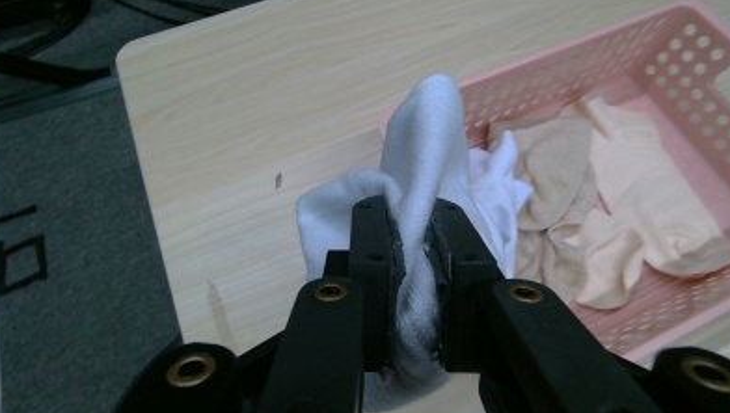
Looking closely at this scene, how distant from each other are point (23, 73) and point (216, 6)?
0.595 metres

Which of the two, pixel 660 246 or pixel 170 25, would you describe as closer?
pixel 660 246

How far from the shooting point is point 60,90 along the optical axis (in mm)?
1219

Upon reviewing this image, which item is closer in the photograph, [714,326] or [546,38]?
[714,326]

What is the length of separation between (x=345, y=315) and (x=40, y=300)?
1.217 meters

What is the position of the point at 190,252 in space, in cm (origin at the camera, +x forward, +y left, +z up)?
(33.9, 14.6, -3.8)

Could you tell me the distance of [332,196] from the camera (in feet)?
0.512

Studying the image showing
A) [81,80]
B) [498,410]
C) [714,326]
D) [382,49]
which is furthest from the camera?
[81,80]

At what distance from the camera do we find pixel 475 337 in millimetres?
81

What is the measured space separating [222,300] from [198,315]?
2.1 cm

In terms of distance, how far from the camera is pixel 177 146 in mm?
379

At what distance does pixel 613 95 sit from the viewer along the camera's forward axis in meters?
0.392

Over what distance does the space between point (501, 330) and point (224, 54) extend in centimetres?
43.2

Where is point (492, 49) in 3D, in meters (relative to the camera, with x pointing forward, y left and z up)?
(0.421, -0.133, 0.164)

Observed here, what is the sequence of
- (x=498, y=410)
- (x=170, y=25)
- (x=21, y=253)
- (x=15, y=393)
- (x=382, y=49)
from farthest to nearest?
(x=170, y=25)
(x=21, y=253)
(x=15, y=393)
(x=382, y=49)
(x=498, y=410)

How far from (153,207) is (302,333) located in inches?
13.47

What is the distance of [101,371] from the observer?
90.9cm

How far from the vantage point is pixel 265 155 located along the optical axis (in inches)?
14.74

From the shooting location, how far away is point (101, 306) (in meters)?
0.967

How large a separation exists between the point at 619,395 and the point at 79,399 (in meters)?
1.141

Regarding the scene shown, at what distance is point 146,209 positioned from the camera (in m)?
1.064

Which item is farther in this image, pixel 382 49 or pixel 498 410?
pixel 382 49

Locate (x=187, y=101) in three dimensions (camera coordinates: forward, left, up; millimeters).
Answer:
(399, 175, 104)
